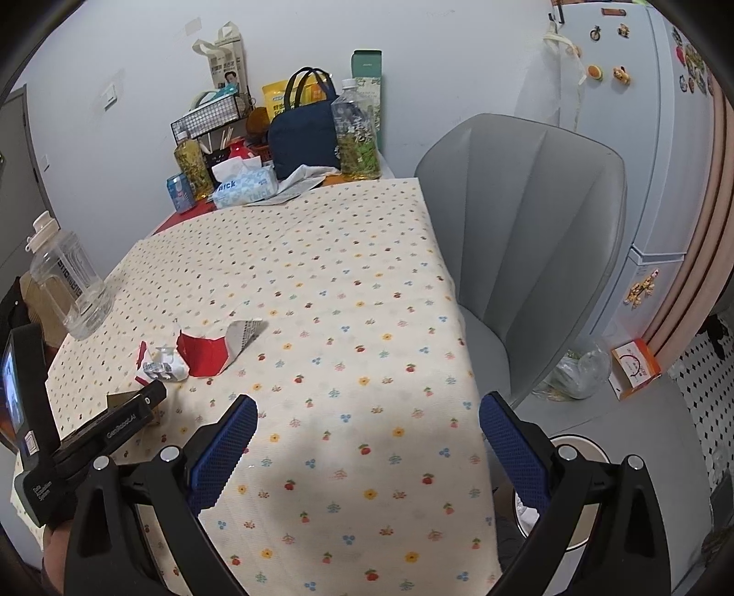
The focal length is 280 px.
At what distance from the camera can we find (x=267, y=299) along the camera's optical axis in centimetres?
30.0

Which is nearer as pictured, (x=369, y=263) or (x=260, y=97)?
(x=369, y=263)

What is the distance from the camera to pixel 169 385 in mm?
224

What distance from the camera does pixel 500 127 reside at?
0.451 m

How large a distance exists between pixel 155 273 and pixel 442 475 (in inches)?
20.43

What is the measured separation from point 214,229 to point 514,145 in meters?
0.626

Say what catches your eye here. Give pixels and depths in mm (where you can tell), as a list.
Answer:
- red carton (209, 351): 247 mm
- grey chair (528, 229): 456 mm
- round bin (586, 524)

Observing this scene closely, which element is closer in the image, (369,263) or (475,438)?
(475,438)

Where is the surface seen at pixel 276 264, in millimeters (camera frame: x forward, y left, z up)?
(348, 116, 64)

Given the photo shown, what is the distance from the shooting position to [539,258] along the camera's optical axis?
441mm

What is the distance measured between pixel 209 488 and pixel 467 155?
656 mm

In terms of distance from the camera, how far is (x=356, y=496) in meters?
0.151

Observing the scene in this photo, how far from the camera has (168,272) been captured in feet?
1.270

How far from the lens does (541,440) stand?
71 mm

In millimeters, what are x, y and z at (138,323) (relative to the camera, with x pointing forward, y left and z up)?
(302, 323, -13)

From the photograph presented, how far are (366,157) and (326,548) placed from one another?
0.613 metres

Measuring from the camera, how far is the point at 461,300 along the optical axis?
0.674 m

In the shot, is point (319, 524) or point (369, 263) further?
point (369, 263)
